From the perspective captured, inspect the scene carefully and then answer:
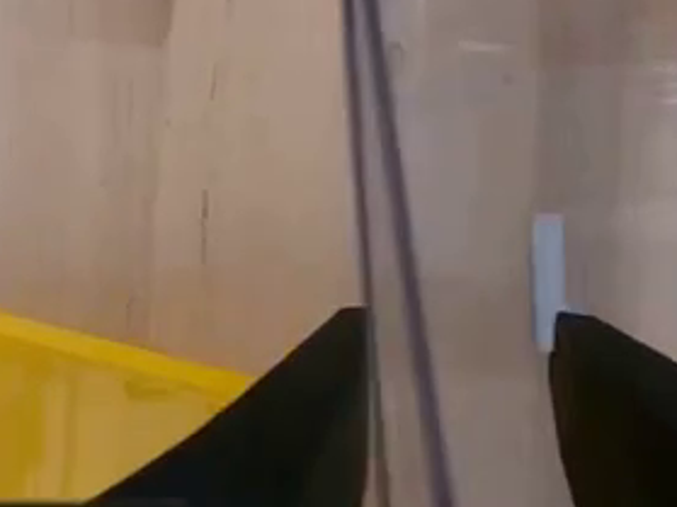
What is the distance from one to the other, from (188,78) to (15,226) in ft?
0.208

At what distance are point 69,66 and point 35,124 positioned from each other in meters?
0.019

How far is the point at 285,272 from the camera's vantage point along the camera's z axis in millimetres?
232

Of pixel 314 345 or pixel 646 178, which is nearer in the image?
pixel 314 345

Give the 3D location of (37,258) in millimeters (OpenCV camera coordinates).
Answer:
(-83, 1, 227)

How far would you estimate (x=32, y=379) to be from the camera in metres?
0.225

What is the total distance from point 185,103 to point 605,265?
0.445 ft

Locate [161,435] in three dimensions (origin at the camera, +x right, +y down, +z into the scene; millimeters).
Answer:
(-49, 51, 229)

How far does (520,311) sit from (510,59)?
77 mm

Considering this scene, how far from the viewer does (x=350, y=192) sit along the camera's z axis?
0.765 ft

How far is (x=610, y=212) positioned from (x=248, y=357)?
118mm

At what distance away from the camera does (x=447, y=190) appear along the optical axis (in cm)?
23.5

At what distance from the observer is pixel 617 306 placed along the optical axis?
0.240 metres

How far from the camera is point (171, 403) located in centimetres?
22.8

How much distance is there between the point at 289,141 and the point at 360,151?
0.021 metres

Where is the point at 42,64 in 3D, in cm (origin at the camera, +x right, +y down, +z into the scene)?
(-8.3, -5.4, 22.6)

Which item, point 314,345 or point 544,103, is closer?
point 314,345

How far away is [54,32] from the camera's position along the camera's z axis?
0.227 metres

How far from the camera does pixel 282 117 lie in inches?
9.11

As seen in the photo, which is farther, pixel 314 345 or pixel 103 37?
pixel 103 37

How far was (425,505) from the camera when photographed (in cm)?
23.6
